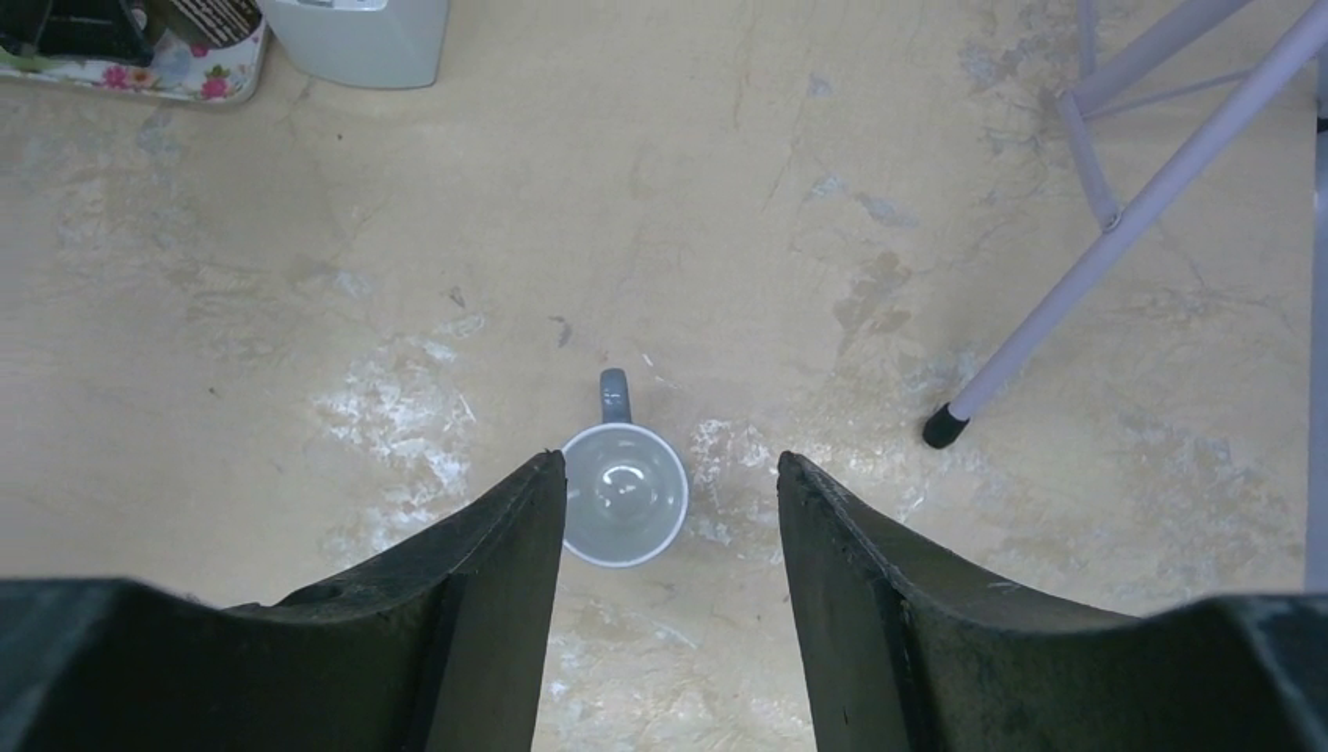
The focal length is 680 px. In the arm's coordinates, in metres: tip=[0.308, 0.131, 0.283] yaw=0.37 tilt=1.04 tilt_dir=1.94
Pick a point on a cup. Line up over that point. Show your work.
Cup: at (624, 466)
Spot straight below the gripper: (669, 526)
Gap right in the image ≈ -0.023 m
Gap up in the image ≈ 0.029 m
Image right, in the arm's axes = (cos(yaw), sin(yaw)) = (cos(0.37), sin(0.37)) = (0.932, 0.362)
Image up, in the arm's axes = (-sin(yaw), cos(yaw)) = (-0.362, 0.932)
Move = gap right * image right + gap up * image up = -0.023 * (0.932, 0.362) + 0.029 * (-0.362, 0.932) = (-0.032, 0.019) m
New position = tip + move = (0.308, 0.131) + (-0.032, 0.019) = (0.276, 0.150) m
Length of the move = sqrt((-0.032)^2 + 0.019^2) = 0.037 m
Lined up already (within 0.02 m)? 0.037 >= 0.02, so no
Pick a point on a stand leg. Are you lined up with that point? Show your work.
Stand leg: at (1197, 148)
Spot straight below the gripper: (669, 526)
Gap right in the image ≈ 0.222 m
Gap up in the image ≈ 0.155 m
Image right, in the arm's axes = (cos(yaw), sin(yaw)) = (cos(0.37), sin(0.37)) = (0.932, 0.362)
Image up, in the arm's axes = (-sin(yaw), cos(yaw)) = (-0.362, 0.932)
Move = gap right * image right + gap up * image up = 0.222 * (0.932, 0.362) + 0.155 * (-0.362, 0.932) = (0.151, 0.225) m
New position = tip + move = (0.308, 0.131) + (0.151, 0.225) = (0.459, 0.356) m
Length of the move = sqrt(0.151^2 + 0.225^2) = 0.271 m
Lined up (within 0.02 m)? 0.271 >= 0.02, so no
